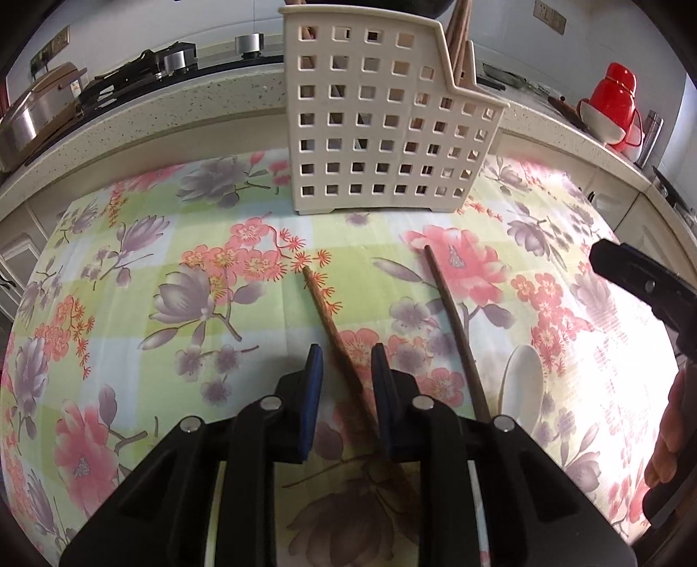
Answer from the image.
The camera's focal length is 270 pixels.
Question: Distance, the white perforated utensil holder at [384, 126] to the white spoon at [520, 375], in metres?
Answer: 0.160

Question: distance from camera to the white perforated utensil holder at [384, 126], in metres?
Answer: 0.142

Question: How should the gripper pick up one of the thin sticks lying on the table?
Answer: Pinch it gently across its width.

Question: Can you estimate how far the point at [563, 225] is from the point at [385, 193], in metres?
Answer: 0.233

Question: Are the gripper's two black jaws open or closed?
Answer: The two jaws are open, with a gap between them.

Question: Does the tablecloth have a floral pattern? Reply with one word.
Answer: Yes

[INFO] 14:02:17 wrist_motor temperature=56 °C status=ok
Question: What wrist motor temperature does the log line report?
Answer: 56 °C

